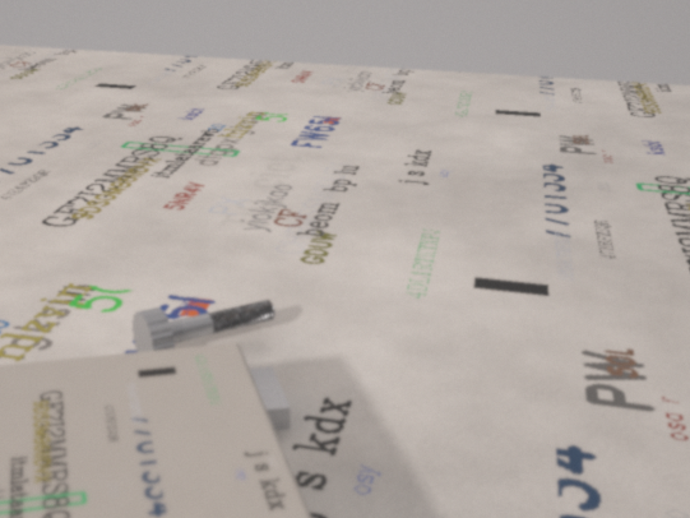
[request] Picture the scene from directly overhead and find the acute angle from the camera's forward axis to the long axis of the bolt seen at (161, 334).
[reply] 56 degrees
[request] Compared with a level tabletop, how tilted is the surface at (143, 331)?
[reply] 88 degrees
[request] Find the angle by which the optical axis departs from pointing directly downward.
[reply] 67 degrees
